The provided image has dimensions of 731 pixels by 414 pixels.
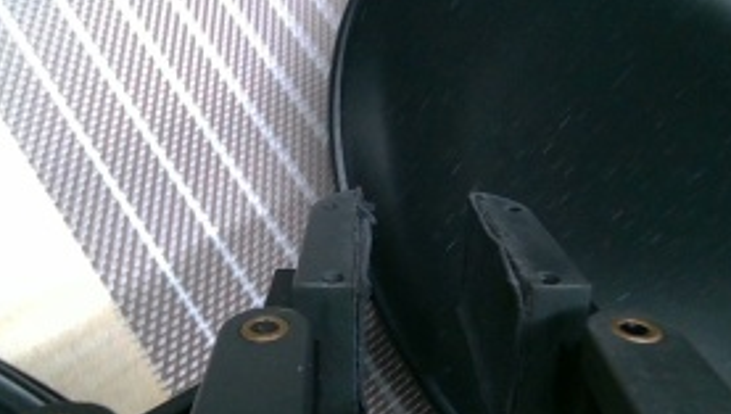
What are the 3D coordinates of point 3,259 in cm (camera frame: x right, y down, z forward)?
(-7.1, 1.0, 11.3)

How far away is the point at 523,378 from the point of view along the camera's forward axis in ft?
0.237

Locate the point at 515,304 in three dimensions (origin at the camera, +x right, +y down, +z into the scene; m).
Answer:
(0.019, 0.013, 0.074)

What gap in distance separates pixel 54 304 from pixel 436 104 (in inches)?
3.93

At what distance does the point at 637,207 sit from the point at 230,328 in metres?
0.131

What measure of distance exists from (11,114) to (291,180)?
62mm

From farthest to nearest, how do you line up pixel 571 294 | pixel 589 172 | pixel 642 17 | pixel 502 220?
pixel 642 17 → pixel 589 172 → pixel 502 220 → pixel 571 294

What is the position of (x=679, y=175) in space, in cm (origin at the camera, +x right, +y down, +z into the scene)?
(9.4, -0.9, 17.0)

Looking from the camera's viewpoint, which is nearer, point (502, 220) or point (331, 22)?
point (502, 220)

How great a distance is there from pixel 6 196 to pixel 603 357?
11.5 centimetres

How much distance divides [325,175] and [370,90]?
0.024 meters

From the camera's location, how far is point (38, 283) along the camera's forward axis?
11.3cm

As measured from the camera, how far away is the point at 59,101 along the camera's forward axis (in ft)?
0.420

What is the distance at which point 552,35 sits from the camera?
17.7cm

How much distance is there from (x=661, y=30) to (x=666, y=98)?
0.026m

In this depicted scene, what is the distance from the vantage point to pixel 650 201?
0.164 metres

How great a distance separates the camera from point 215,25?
0.149m

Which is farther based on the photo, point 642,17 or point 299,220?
point 642,17

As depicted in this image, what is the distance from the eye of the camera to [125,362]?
11.3cm

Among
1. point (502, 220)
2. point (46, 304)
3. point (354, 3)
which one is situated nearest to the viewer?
point (502, 220)

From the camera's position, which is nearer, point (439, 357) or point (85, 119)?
point (439, 357)

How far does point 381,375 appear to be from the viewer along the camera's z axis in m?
0.127

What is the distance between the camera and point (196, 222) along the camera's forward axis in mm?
128
